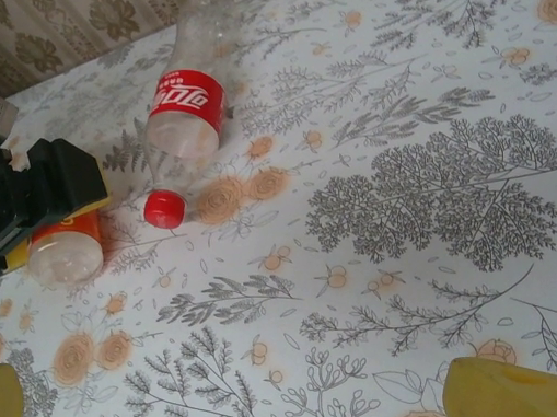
Suppose a robot drags the orange label located at (x=84, y=223) a little to the right. Relative to the image, is that away from the centre or toward the centre? Answer in JSON.
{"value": "toward the centre"}
To make the red-labelled bottle located at (x=188, y=108)'s bounding box enclose the orange label located at (x=84, y=223) as well, do you extend it on the left or right side? Answer in JSON.
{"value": "left"}
